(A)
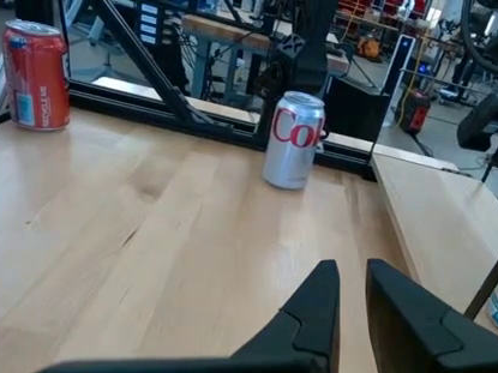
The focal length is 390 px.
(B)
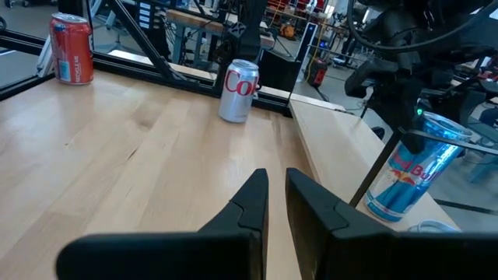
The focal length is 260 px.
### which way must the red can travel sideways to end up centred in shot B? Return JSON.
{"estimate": "right"}

